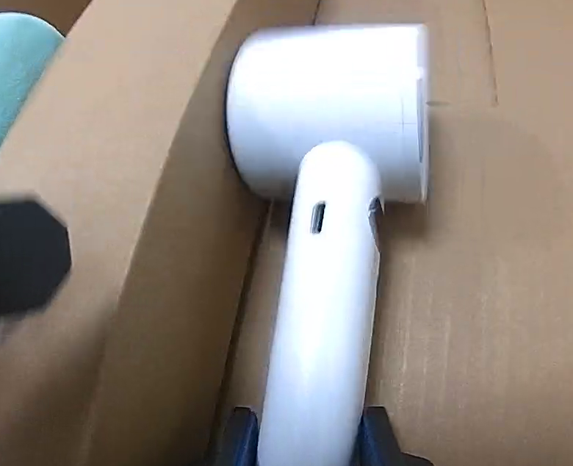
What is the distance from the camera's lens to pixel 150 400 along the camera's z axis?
0.102 m

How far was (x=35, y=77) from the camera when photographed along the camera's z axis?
0.452 feet

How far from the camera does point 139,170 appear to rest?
107 mm

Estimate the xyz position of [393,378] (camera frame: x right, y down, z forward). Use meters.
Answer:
(0.033, 0.044, 0.131)

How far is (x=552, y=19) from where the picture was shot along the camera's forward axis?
17.5 cm

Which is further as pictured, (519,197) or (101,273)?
(519,197)

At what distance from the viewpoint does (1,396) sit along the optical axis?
8.5 cm

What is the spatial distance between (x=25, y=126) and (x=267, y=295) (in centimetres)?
10.0

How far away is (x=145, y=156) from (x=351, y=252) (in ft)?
0.186

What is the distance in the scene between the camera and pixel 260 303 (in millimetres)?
153

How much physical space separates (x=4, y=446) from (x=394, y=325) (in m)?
0.116

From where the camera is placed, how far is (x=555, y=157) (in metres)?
0.146

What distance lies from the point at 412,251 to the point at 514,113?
74mm

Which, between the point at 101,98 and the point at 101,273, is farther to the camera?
the point at 101,98

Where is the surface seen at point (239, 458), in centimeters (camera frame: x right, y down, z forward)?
(-1.1, 4.9, 8.9)

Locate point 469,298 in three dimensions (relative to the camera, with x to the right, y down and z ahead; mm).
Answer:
(58, 20, 135)

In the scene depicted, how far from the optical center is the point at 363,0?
21.3 centimetres

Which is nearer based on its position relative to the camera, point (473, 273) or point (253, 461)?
point (253, 461)

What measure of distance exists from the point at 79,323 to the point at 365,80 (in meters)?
0.093

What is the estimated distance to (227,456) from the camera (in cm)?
9.0
